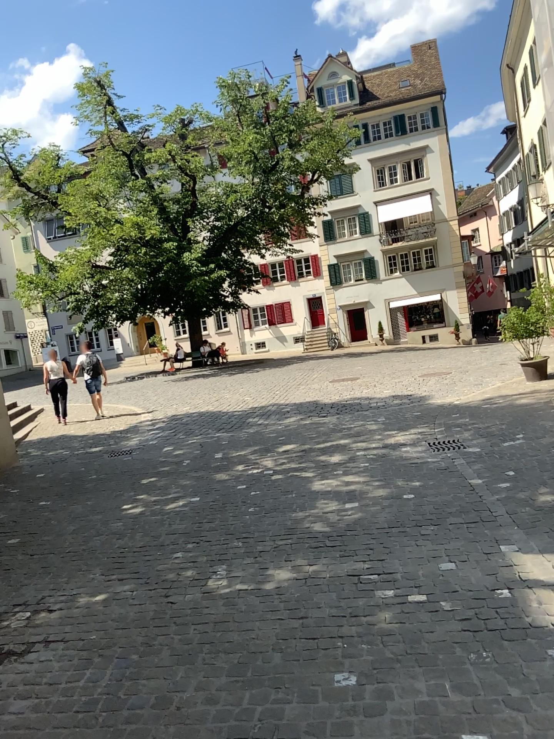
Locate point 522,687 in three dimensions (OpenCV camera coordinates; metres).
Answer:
(0.95, 1.24, 2.38)

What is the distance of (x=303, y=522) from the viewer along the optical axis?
15.4 feet

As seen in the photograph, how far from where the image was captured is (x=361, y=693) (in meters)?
2.47

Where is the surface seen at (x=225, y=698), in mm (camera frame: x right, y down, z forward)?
(-219, 1371, 2547)

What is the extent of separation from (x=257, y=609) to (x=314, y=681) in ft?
2.51

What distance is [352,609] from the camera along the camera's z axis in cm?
319

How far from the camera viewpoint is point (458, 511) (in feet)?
14.8

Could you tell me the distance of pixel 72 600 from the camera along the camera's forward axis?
12.2 feet

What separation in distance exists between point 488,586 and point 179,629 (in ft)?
5.39

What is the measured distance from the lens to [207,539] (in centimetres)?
455

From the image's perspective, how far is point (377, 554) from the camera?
389 centimetres

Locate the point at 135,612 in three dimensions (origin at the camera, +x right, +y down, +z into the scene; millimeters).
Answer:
(-801, 1375, 3459)

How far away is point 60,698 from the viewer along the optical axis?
2.69 metres

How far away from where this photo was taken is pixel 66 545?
476cm
